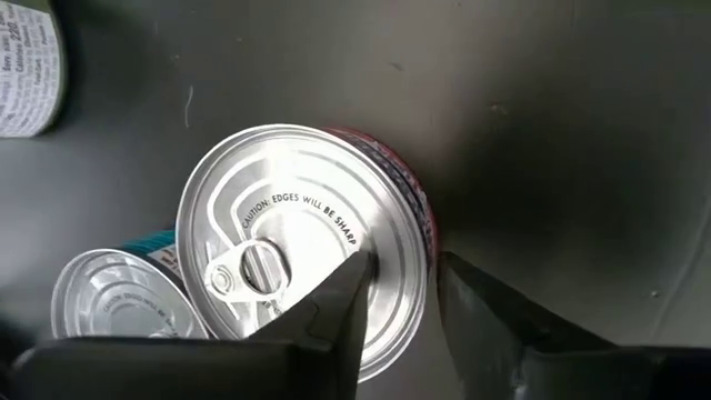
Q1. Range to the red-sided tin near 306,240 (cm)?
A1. 10.4 cm

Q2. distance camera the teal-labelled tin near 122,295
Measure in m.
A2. 0.127 m

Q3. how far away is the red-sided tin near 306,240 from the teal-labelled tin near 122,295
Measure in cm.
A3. 7.6 cm

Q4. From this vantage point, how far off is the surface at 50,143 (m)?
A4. 0.175 m

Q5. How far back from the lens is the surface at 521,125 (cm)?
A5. 11.0 cm

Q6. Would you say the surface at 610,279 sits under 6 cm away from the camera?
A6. no

